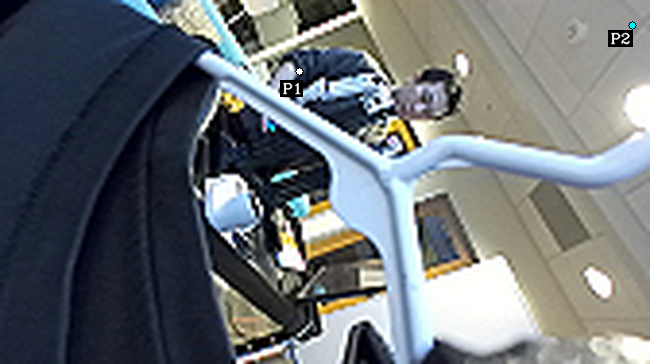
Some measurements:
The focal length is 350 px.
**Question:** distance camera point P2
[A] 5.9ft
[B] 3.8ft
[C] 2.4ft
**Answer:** [A]

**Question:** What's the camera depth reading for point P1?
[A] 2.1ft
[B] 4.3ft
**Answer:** [B]

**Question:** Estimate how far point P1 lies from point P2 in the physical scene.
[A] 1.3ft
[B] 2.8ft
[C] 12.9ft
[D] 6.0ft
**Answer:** [D]

